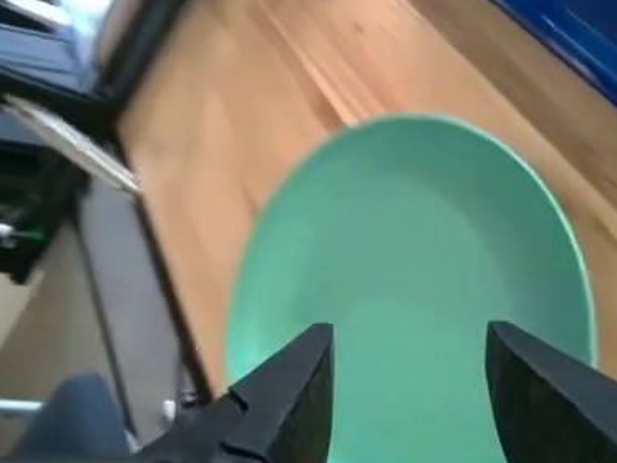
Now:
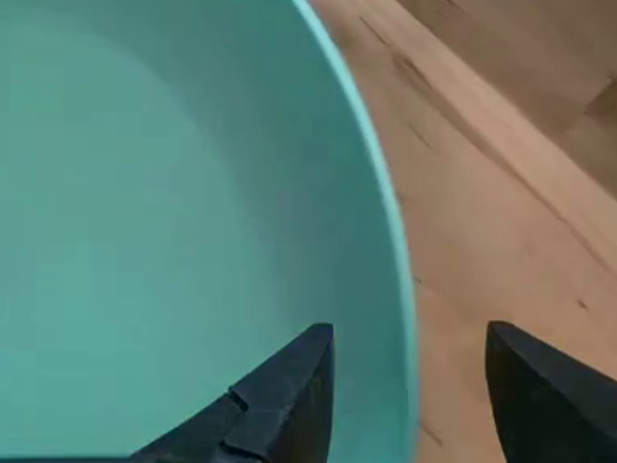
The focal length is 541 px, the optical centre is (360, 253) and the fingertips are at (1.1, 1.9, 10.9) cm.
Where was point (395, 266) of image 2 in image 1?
[588, 334]
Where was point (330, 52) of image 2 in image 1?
[560, 213]
